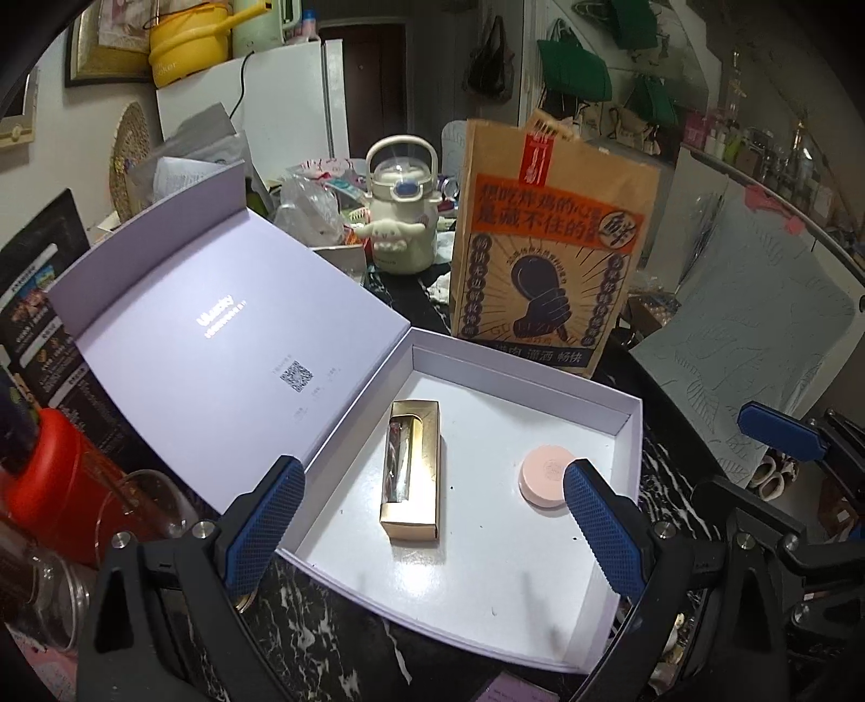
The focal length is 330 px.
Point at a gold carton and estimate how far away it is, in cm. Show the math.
Location: (414, 470)
Endpoints: (383, 470), (439, 471)
Size in the image = sqrt((439 - 383)^2 + (471 - 470)^2) = 56 px
True size ≈ 3.8 cm
Depth = focal length * true size / size in the image = 330 * 3.8 / 56 = 22.4 cm
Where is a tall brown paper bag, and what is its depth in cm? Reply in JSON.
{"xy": [552, 260], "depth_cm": 24.1}
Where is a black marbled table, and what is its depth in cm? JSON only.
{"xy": [325, 621], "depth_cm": 17.6}
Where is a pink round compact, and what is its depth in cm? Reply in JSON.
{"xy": [546, 476], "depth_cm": 23.5}
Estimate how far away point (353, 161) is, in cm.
71.4
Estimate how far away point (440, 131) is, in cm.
243.5
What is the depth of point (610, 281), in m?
0.24
